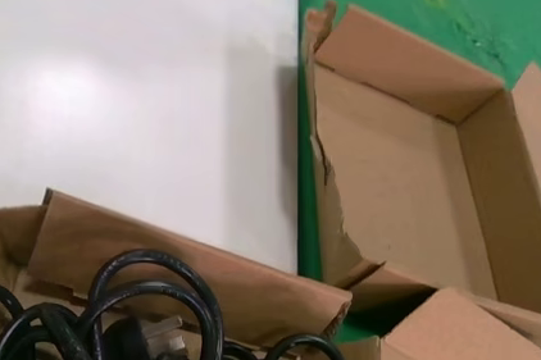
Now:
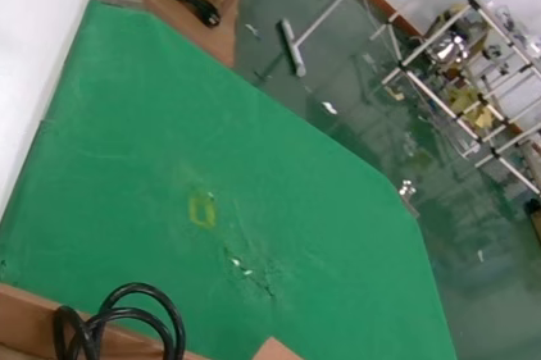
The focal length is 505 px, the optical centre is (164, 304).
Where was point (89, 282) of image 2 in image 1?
hidden
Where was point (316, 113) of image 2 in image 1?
out of view
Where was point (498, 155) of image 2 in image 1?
out of view
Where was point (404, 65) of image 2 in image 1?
out of view
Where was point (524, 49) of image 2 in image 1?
out of view
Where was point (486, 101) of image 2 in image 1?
out of view
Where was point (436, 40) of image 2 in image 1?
out of view
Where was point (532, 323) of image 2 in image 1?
out of view
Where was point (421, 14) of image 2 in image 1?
out of view
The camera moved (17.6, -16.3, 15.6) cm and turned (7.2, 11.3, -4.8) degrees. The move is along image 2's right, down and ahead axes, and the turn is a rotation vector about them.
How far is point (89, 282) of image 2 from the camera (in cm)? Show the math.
Match in image 1: hidden, so can't triangulate
Depth ≈ 39.1 cm
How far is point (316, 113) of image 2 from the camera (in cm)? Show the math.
Match in image 1: out of view, so can't triangulate
Depth ≈ 291.3 cm
